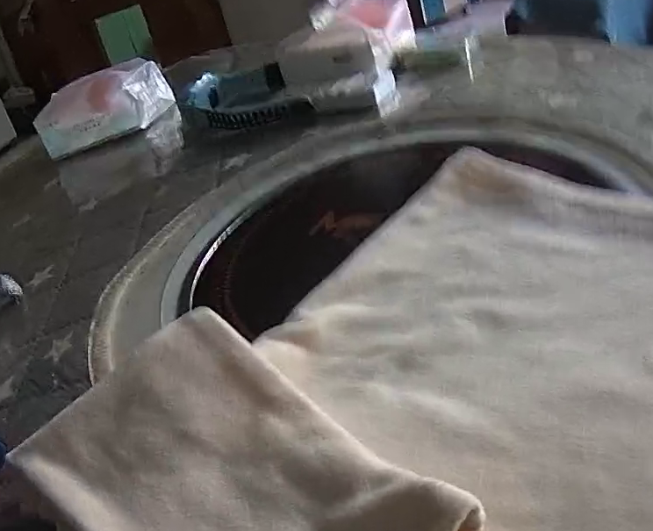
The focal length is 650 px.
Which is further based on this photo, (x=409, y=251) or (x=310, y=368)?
(x=409, y=251)

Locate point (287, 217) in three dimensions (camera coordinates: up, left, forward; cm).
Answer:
(2.7, 2.2, 36.5)

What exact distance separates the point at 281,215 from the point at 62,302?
136 mm

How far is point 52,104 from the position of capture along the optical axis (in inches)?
23.86

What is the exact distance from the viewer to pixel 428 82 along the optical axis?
49.3 centimetres

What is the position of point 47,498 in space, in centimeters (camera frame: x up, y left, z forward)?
(-7.5, 10.1, 20.4)

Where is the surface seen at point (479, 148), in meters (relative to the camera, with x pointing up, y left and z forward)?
(0.071, -0.088, 0.374)

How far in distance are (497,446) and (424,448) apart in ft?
0.076

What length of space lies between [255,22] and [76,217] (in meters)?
2.273

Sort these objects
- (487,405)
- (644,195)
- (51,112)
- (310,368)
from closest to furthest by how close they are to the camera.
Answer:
(487,405), (310,368), (644,195), (51,112)

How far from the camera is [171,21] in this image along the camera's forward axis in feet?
7.723

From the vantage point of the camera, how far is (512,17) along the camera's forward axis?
1.246 meters

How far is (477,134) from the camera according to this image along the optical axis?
391 millimetres

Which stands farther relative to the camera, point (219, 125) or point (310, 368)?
point (219, 125)

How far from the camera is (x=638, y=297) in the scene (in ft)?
0.744

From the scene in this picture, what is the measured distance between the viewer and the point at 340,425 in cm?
21.5

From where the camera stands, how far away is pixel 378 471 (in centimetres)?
17.9

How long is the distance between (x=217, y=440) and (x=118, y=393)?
0.156 feet

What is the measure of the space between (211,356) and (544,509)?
127mm

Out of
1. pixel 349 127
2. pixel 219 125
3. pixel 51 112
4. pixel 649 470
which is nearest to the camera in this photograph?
pixel 649 470

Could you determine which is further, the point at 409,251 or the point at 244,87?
the point at 244,87

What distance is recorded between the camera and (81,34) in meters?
3.465

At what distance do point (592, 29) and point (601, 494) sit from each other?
3.963ft
